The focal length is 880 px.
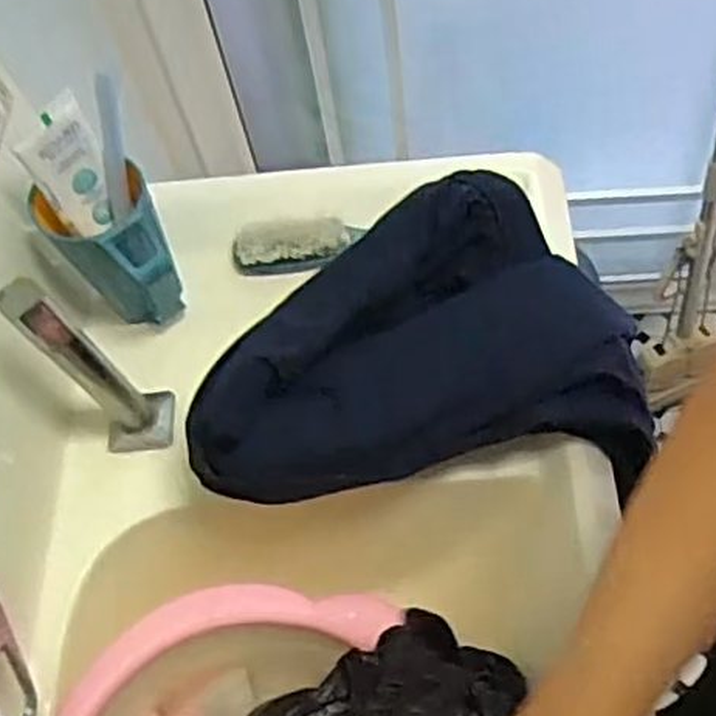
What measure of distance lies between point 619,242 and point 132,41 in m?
0.81

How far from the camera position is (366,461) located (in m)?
0.53

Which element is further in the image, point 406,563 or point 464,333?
point 406,563

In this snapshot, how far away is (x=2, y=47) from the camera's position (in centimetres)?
97.0

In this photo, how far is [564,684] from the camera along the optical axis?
346mm

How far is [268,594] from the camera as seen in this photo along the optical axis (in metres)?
0.56

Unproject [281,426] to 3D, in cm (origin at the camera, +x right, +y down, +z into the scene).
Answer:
(-4.3, 4.1, 51.8)

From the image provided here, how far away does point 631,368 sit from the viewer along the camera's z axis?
55.9 cm

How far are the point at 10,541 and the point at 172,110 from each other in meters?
0.67

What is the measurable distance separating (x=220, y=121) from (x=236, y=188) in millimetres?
516

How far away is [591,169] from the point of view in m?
1.59

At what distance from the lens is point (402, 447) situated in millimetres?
534

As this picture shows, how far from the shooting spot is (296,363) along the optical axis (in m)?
0.53

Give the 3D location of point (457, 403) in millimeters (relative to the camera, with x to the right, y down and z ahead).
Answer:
(63, 29, 540)

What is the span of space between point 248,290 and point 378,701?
34.0 centimetres

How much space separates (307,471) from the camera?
524mm

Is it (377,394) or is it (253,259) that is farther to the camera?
(253,259)

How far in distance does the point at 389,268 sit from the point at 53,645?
0.31 m

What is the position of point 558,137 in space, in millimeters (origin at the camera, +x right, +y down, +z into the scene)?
(360, -391, 1533)

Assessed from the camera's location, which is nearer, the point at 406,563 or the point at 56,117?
the point at 56,117

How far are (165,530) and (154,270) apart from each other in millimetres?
176
